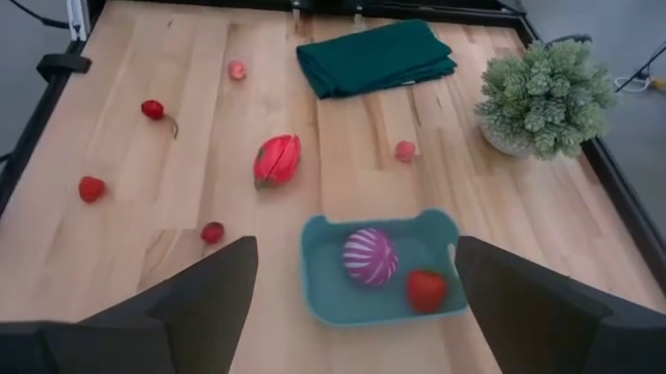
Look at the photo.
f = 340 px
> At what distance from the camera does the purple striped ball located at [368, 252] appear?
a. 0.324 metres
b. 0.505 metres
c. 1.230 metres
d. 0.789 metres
a
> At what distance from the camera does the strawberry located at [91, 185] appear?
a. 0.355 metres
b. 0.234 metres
a
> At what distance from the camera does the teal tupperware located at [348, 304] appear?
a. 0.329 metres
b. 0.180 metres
a
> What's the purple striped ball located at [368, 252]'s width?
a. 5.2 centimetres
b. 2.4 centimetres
a
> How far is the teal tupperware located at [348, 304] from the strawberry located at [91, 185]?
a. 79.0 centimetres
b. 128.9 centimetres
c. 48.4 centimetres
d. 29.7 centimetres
d
